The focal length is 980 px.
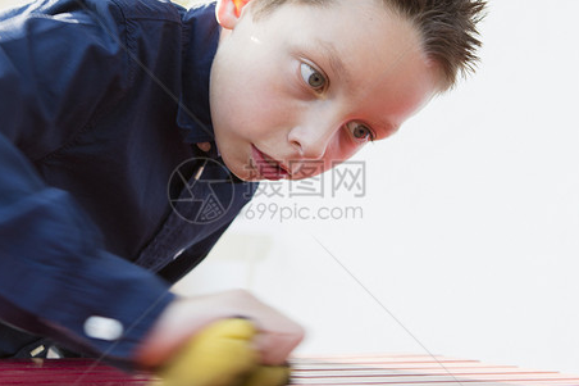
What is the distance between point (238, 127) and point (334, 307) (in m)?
1.57

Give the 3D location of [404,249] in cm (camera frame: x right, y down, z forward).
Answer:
(27, 13, 234)

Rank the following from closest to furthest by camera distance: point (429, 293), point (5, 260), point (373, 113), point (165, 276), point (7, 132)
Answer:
point (5, 260)
point (7, 132)
point (373, 113)
point (165, 276)
point (429, 293)

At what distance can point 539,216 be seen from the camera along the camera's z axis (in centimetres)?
199

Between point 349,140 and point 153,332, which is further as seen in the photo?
point 349,140

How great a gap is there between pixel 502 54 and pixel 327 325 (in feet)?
2.87

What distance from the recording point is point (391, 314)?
2.36 m

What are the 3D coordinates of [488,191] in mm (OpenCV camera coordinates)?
(430, -3, 2125)

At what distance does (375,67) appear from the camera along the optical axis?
0.97 m

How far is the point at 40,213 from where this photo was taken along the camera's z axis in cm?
68

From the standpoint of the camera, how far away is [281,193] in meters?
2.68

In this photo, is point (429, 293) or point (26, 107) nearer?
point (26, 107)

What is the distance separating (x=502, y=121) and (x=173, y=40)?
1.20 metres

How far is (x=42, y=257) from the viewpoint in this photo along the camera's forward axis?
68 centimetres

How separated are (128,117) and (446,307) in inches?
53.4

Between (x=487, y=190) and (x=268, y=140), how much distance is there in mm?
1190

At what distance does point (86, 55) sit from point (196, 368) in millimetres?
353

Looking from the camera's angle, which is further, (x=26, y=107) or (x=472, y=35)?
(x=472, y=35)

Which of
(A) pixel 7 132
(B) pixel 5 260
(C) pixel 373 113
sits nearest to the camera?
(B) pixel 5 260

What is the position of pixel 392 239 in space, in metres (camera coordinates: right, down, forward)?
(0.25, 0.11, 2.38)

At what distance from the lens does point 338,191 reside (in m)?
2.64

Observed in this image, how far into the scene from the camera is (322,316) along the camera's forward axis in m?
2.59

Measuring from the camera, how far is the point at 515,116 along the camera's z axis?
81.3 inches
